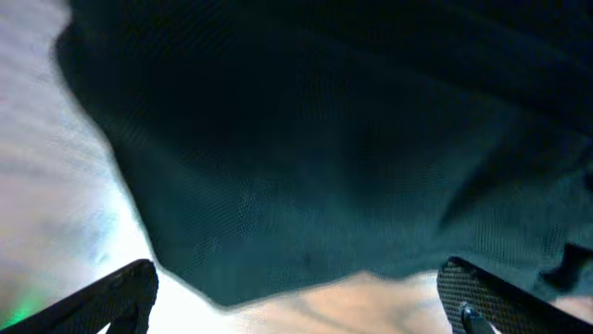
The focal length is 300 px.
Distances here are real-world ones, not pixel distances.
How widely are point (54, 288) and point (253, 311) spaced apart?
0.109 m

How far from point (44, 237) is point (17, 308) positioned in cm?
6.3

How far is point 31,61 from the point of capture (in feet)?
0.300

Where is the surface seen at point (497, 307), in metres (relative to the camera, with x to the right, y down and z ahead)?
(0.046, 0.033, 0.069)

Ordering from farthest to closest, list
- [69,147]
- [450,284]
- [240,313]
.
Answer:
[240,313], [69,147], [450,284]

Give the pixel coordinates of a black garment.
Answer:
[323, 159]

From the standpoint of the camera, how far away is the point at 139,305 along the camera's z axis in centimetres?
8.6

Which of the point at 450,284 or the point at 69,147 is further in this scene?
the point at 69,147

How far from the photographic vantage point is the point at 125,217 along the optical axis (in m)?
0.134

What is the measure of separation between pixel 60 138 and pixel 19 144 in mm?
14

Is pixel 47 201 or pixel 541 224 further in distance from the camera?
pixel 47 201

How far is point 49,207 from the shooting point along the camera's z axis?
0.125 m

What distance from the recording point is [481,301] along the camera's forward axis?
0.075 meters

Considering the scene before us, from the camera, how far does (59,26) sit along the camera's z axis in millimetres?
87

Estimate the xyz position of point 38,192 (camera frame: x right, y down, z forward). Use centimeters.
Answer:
(-10.5, 1.0, 12.0)

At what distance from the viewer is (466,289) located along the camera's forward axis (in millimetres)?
81

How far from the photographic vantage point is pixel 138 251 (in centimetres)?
14.7
